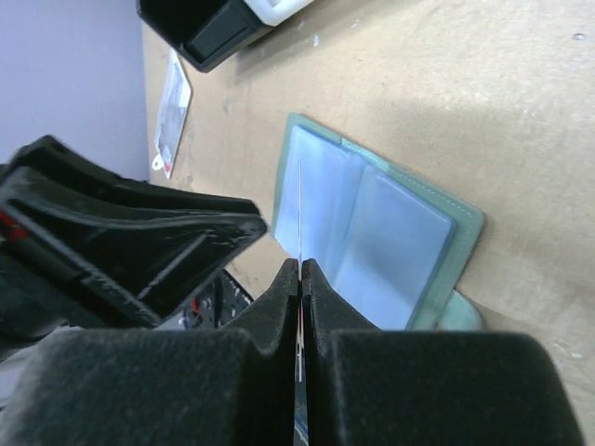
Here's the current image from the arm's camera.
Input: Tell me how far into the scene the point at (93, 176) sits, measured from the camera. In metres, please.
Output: Approx. 0.187 metres
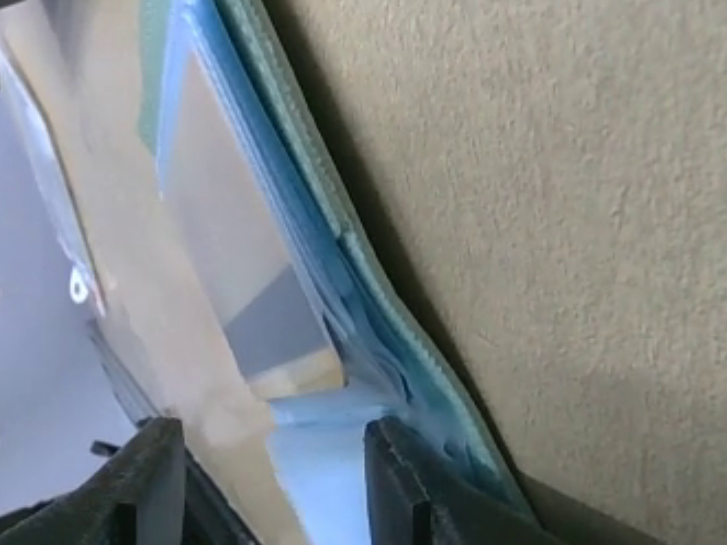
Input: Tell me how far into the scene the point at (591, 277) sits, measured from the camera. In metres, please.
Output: Approx. 0.085 metres
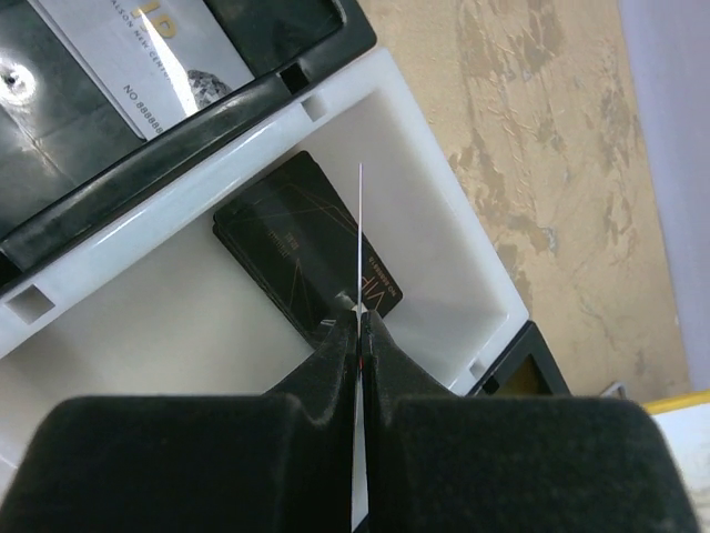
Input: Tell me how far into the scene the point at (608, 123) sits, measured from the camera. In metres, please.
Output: Approx. 0.334 metres
